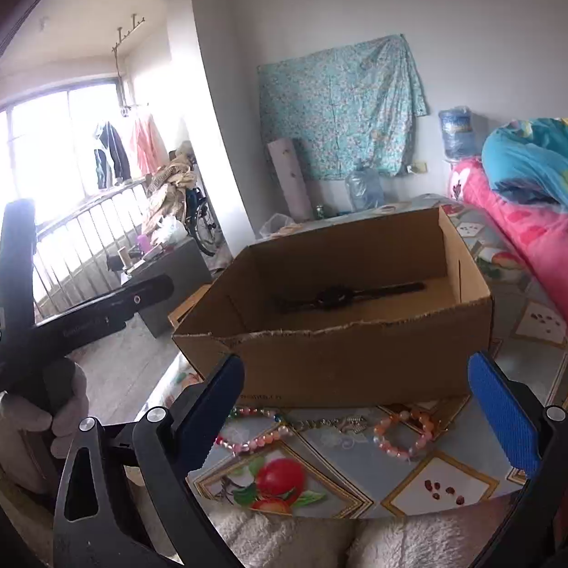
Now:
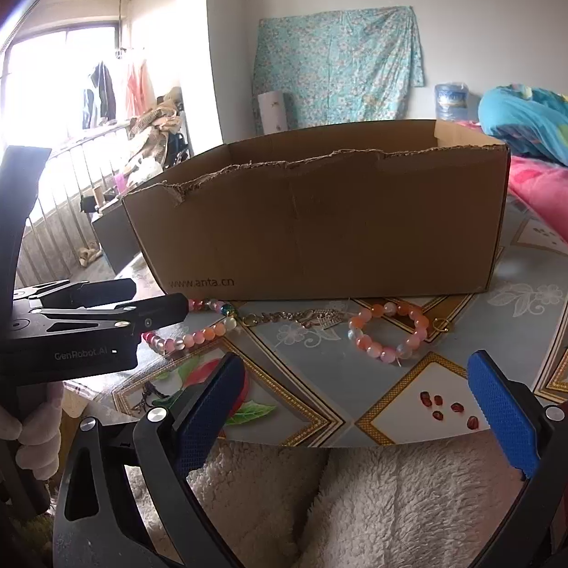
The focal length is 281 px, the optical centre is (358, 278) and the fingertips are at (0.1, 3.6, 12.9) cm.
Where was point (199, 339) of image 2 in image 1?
[261, 443]
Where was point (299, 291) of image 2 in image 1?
[334, 404]
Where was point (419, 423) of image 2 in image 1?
[423, 502]
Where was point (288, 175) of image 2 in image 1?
[313, 340]
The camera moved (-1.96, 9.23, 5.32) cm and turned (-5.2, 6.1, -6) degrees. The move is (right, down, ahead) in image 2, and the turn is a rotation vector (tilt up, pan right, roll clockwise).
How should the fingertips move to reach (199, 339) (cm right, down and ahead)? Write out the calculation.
In image 1: (261, 443)
Lens distortion: too large to triangulate
Estimated depth ≈ 19.3 cm
Right of the camera ≈ -12.5 cm
Down from the camera ≈ 4.8 cm
Offset = (right, down, depth) - fingertips = (-12.5, 4.8, 19.3) - (0.1, 3.6, 12.9) = (-12.6, 1.2, 6.4) cm
Would closing now pinch that exact spot? no
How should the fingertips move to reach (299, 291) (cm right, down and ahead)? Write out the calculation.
In image 1: (334, 404)
Lens distortion: too large to triangulate
Estimated depth ≈ 23.2 cm
Right of the camera = (x - centre x) * depth / focal length = (299 - 358) * 23.2 / 281 = -4.9 cm
Down from the camera = (y - centre y) * depth / focal length = (291 - 278) * 23.2 / 281 = 1.1 cm
Offset = (right, down, depth) - fingertips = (-4.9, 1.1, 23.2) - (0.1, 3.6, 12.9) = (-5.0, -2.5, 10.3) cm
Would closing now pinch that exact spot? no
